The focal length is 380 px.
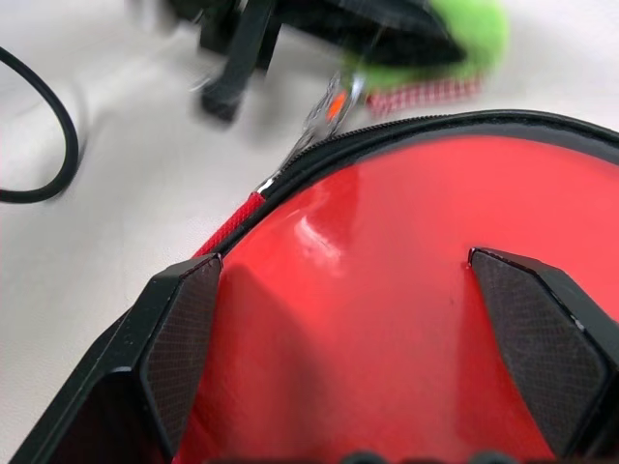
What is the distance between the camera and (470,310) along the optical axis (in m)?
0.099

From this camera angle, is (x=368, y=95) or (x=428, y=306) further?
(x=368, y=95)

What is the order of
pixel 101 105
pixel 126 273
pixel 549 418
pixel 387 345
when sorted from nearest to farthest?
pixel 549 418, pixel 387 345, pixel 126 273, pixel 101 105

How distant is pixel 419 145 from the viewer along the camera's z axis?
12.1 cm

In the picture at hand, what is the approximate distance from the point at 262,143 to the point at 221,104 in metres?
0.025

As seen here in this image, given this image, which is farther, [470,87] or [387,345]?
[470,87]

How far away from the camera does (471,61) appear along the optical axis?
0.487 feet

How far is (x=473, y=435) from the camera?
85 millimetres

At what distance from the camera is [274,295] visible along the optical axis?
0.333 feet

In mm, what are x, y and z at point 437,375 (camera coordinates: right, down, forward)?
(31, 35, 92)

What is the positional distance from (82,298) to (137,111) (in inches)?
3.29

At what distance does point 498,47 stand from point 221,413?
16.8cm

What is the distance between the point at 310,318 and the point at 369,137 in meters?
0.060

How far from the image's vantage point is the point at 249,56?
4.91 inches

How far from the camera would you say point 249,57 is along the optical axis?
0.409 ft

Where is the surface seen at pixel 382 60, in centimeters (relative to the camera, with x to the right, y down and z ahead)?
(2.9, -6.6, 14.5)

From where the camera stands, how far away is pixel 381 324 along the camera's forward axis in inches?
3.82

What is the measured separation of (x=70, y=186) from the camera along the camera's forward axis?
0.482 feet

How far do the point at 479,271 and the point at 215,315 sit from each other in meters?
0.070

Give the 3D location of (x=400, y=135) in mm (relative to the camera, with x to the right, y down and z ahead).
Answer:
(30, -31, 123)

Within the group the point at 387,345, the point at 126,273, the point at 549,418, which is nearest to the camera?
the point at 549,418

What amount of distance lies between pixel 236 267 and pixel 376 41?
3.83 inches

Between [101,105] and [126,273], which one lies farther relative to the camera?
[101,105]
